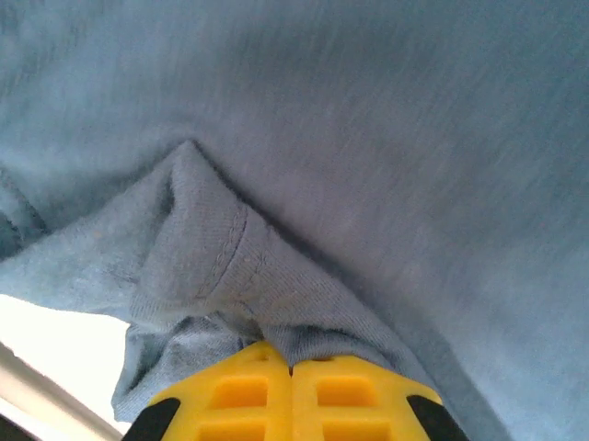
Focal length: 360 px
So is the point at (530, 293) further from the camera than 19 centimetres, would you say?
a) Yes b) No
b)
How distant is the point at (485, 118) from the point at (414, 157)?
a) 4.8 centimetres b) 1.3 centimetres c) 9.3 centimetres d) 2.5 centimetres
b)
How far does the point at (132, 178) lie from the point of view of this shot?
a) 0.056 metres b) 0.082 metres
b)
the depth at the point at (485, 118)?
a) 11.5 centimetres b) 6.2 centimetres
b)
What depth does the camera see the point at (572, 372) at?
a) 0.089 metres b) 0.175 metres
a)
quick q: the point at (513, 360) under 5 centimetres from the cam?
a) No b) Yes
a)
